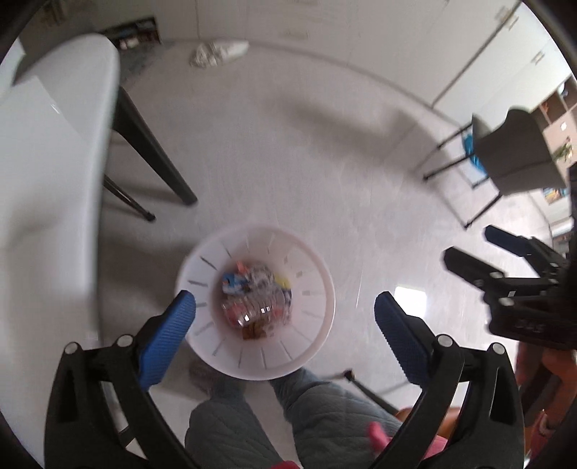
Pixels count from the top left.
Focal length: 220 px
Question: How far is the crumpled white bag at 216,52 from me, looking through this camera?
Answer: 104.5cm.

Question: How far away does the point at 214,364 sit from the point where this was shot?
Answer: 28.8cm.

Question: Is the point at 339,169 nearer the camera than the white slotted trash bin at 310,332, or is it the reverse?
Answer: The white slotted trash bin at 310,332.

